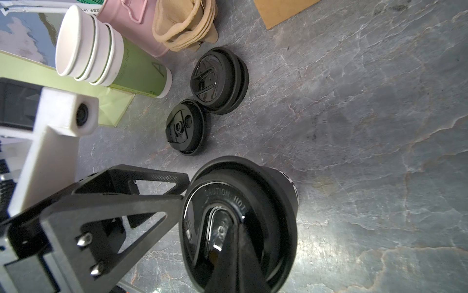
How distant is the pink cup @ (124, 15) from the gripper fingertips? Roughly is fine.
roughly 35 centimetres

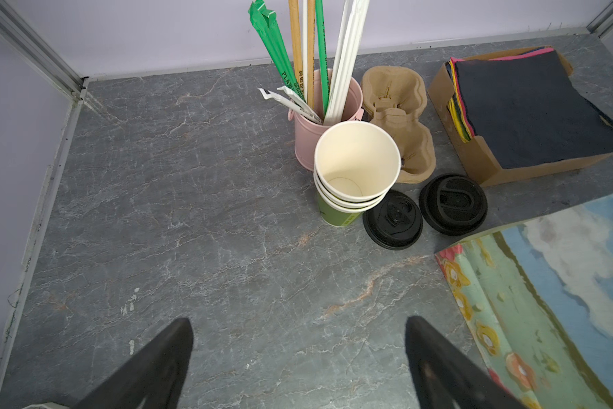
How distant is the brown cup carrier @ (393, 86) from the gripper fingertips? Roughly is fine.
roughly 45 centimetres

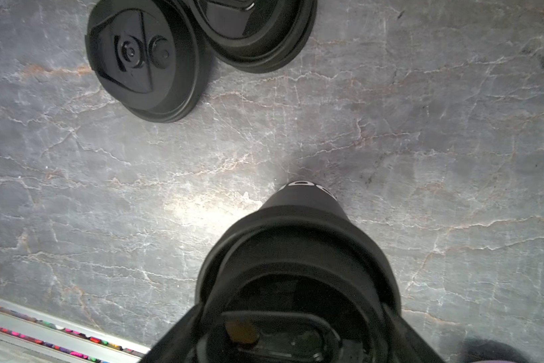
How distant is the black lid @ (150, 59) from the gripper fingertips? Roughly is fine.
roughly 18 centimetres

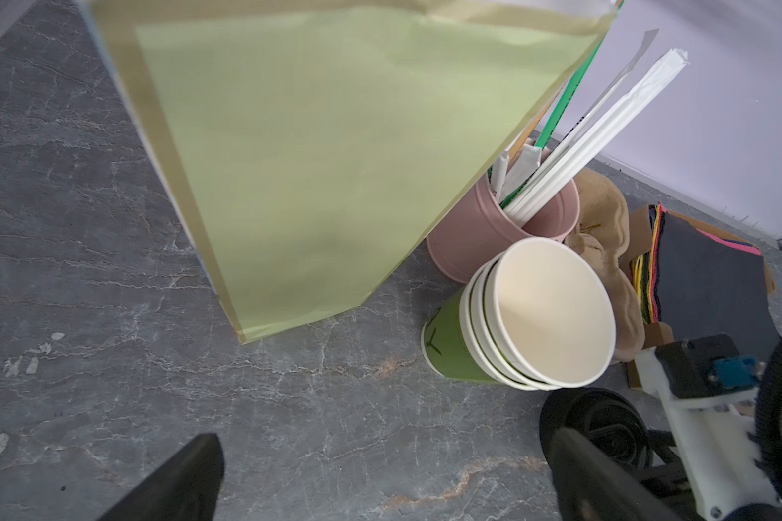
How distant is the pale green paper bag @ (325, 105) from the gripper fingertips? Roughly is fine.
roughly 9 centimetres

